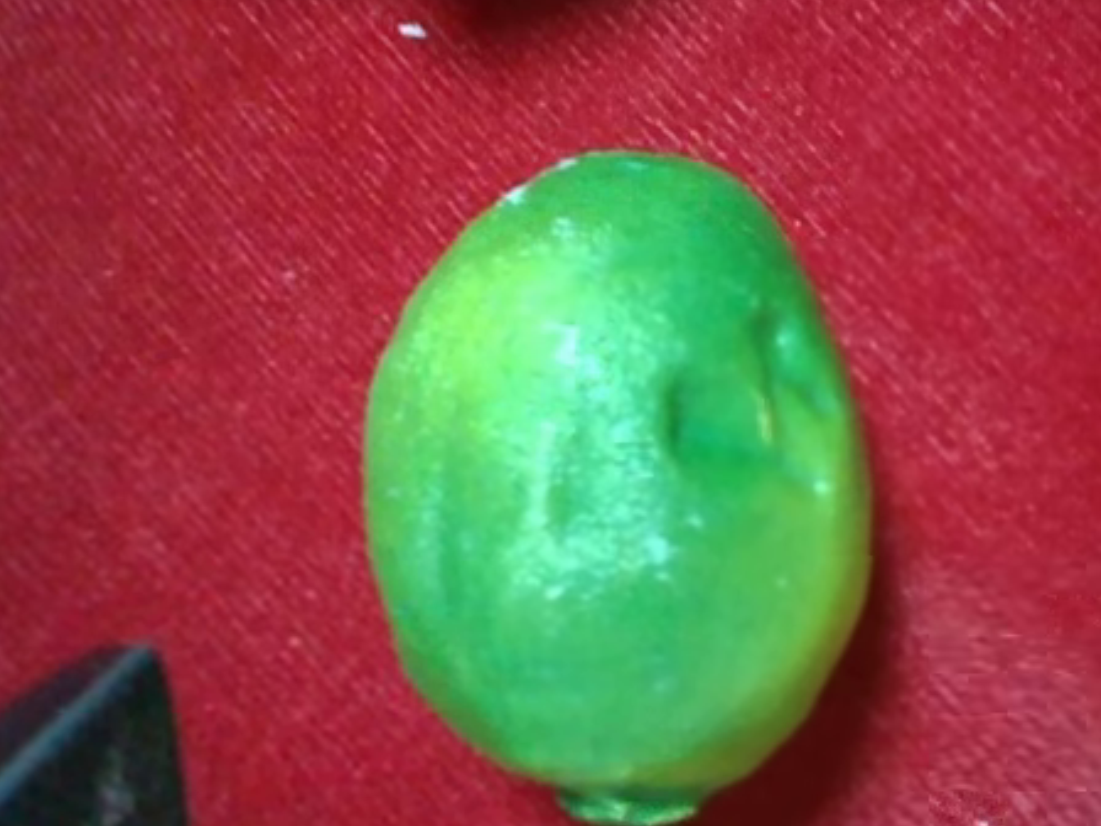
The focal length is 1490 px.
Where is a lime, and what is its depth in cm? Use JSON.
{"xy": [620, 470], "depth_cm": 16.3}
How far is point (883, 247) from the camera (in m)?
0.225
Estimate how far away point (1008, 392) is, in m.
0.220
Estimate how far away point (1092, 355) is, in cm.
21.9
